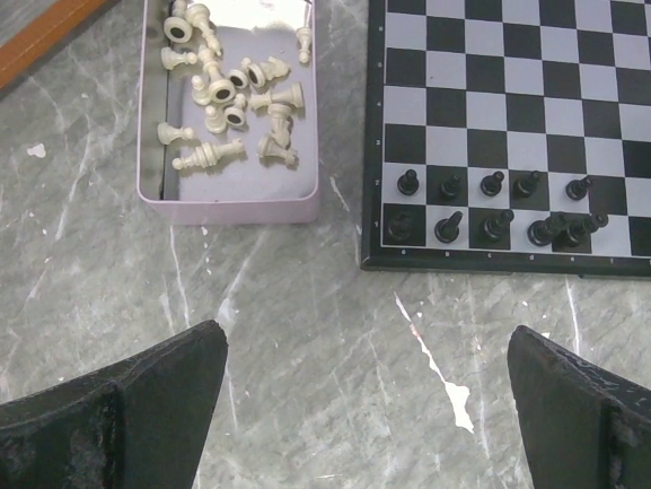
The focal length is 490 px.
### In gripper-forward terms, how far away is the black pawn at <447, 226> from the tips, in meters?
0.162

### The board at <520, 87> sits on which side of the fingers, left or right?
right

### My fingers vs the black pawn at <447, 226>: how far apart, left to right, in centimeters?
4.9 to the right

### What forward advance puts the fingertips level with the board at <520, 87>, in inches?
10.9

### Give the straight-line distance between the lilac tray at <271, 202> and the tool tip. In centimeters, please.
19.1

